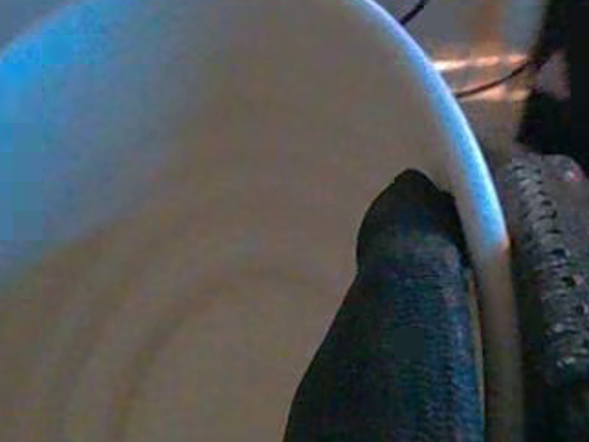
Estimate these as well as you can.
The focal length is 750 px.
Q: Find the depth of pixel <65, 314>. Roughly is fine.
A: 17 cm.
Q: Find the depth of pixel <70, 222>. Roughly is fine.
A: 17 cm.
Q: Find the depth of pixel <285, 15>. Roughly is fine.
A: 12 cm.
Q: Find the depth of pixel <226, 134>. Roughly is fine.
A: 15 cm.
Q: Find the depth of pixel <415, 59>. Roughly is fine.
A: 9 cm.
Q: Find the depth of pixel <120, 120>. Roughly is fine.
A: 16 cm.
